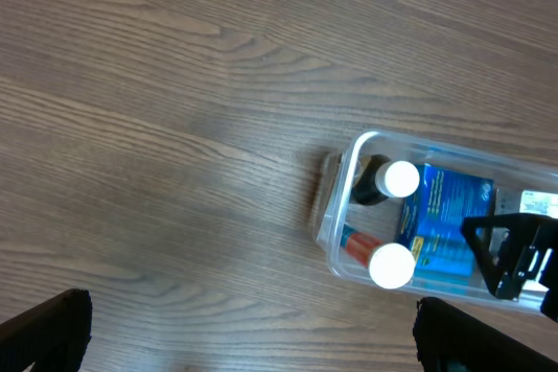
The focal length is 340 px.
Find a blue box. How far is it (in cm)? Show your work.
Location: (451, 198)
Edges: (431, 271), (456, 171)
Apparent size = sqrt((456 - 431)^2 + (271 - 171)^2) = 103 px
True size: about 11.0 cm
Distance from the camera = focal length * true size / apparent size = 340 * 11.0 / 103 = 36.3 cm
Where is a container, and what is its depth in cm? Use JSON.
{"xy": [514, 173], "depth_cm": 33.4}
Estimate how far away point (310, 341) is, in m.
0.387
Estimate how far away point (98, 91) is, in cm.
35.4
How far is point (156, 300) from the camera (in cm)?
36.8
